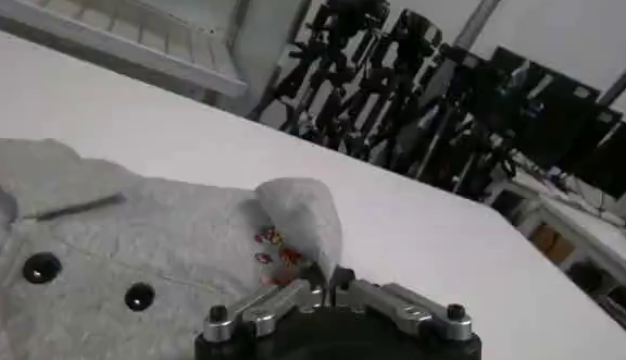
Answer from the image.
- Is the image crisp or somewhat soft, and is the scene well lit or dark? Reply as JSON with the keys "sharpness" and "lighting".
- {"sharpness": "somewhat soft", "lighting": "well lit"}
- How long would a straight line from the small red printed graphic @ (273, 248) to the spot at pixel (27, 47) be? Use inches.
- 14.3 inches.
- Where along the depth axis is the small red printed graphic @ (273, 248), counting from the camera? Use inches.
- 11.3 inches.
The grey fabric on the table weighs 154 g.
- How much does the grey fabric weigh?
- 154 g
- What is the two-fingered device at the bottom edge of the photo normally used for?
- It is used for gripping and holding objects.
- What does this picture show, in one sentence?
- A robot gripper is at a piece of grey cloth with small red and orange markings on a white table, with a cluster of black equipment in the background.
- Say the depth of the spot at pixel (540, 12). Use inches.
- 71.6 inches.
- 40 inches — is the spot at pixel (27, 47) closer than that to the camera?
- Yes.
